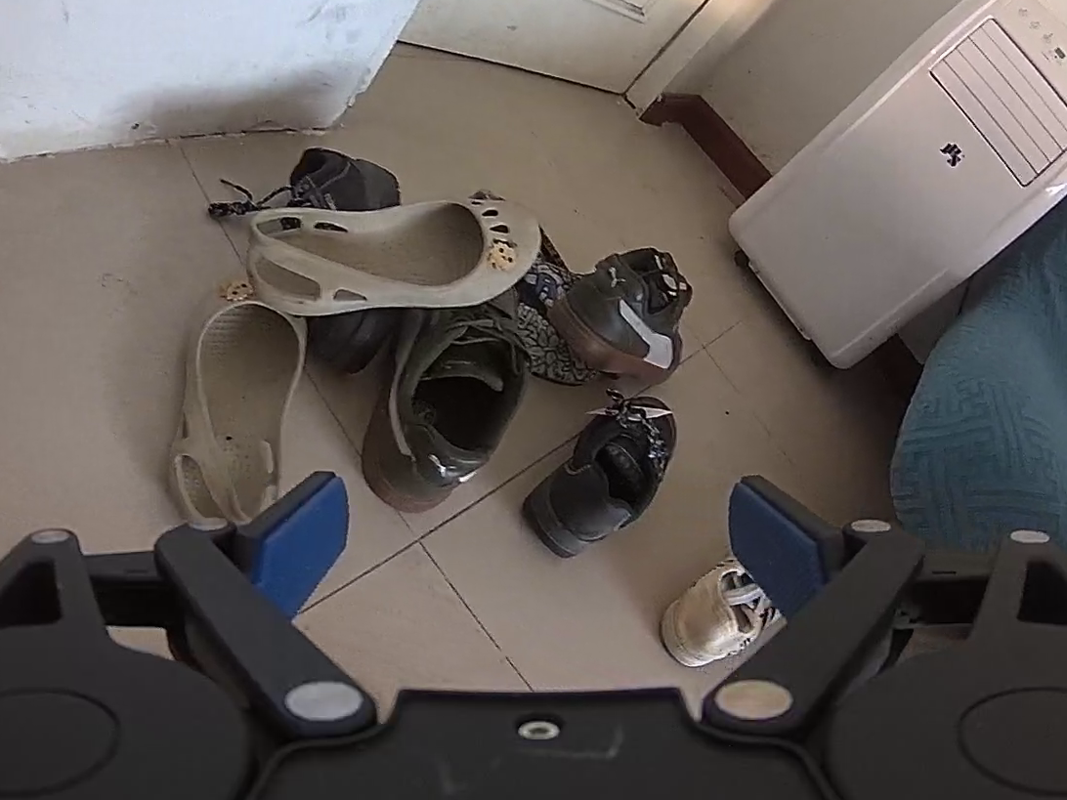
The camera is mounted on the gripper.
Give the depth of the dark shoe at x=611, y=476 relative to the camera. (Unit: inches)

25 in

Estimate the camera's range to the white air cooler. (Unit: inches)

37 in

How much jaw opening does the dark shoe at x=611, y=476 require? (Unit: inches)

3 in

